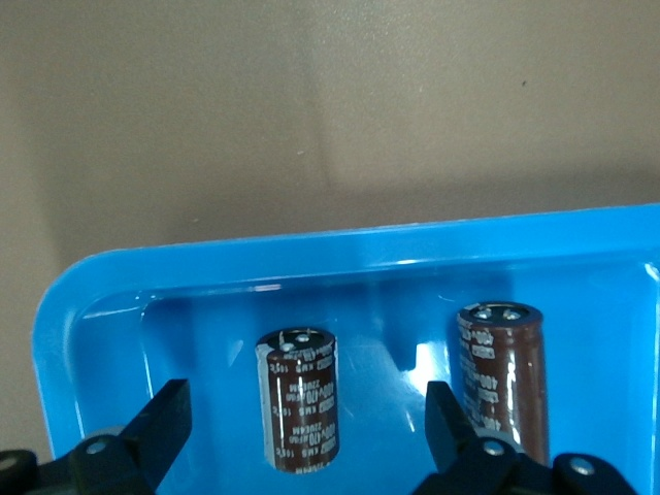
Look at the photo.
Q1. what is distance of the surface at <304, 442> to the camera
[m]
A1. 0.142 metres

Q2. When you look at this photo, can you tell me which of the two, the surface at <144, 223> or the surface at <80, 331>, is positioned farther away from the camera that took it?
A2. the surface at <144, 223>

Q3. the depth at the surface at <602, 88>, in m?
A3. 0.151 metres

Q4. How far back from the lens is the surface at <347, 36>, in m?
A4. 0.149 metres

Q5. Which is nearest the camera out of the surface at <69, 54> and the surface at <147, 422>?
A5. the surface at <147, 422>

